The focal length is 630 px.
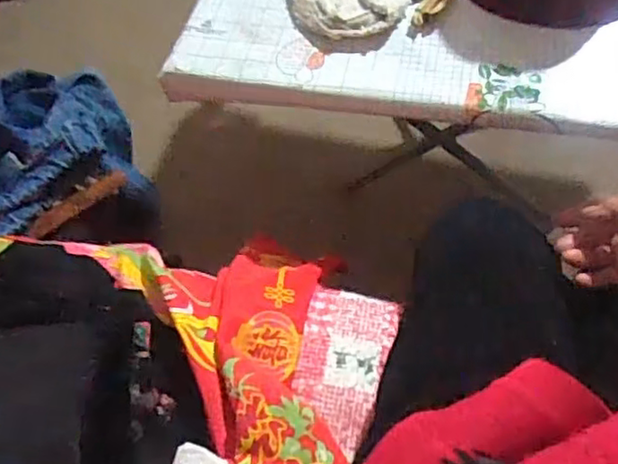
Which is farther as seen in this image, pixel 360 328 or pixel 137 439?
pixel 360 328

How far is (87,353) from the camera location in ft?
1.89

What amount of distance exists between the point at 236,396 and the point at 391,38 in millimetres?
386

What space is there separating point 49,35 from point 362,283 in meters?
0.96

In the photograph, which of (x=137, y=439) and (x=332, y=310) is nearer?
(x=137, y=439)

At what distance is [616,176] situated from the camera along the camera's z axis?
113.7 cm

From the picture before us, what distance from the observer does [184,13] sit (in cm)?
164.5

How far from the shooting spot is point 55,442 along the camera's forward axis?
1.681 ft

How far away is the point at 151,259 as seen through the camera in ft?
2.17

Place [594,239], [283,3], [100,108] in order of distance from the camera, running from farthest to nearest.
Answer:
1. [100,108]
2. [283,3]
3. [594,239]

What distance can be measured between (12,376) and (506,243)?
2.951ft

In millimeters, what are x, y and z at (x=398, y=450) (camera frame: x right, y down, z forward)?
(63, 146, 452)

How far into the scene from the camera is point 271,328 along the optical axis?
1.996ft

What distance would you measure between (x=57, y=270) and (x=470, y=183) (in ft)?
2.52

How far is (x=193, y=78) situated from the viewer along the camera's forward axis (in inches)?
25.81

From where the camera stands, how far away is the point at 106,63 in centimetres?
163.7

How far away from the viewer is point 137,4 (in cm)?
158.2

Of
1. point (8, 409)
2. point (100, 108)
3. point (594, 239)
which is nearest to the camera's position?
point (8, 409)

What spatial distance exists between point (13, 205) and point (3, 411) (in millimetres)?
383

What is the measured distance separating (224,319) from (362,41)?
313mm

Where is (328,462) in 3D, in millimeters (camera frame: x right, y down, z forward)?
(19, 183, 546)

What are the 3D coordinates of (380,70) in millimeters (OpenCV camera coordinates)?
(76, -169, 638)

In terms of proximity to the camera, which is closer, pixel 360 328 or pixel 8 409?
pixel 8 409
